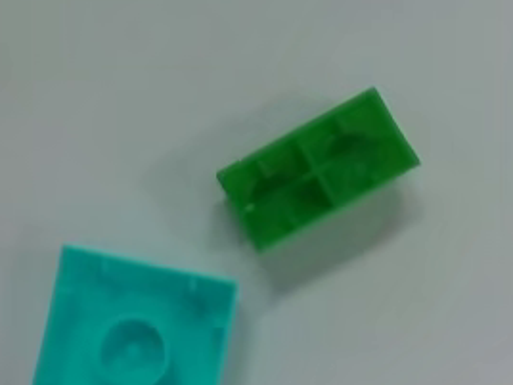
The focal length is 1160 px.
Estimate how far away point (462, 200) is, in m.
0.212
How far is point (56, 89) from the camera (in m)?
0.220
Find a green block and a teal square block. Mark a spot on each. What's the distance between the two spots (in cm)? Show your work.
Green block: at (349, 152), depth ≈ 20.5 cm
Teal square block: at (136, 334), depth ≈ 20.8 cm
Gap across the image ≈ 4.9 cm
Depth gap = 20.8 - 20.5 = 0.3 cm
Distance = sqrt(gap across the image^2 + depth gap^2) = sqrt(4.9^2 + 0.3^2) = 4.9 cm
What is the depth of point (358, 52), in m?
0.217
